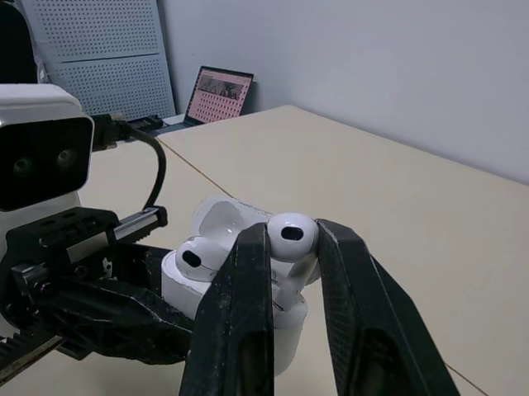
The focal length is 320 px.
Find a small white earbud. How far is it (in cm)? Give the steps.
Location: (201, 257)
Opposite edges: (187, 277), (209, 240)
Apparent span = √((209 − 187)² + (277 − 240)²) = 43 px
True span ≈ 1.4 cm
Depth = focal length × true span / apparent span = 320 × 1.4 / 43 = 10.4 cm
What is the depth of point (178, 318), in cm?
9.8
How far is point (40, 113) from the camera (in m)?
0.119
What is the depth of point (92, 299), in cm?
11.0
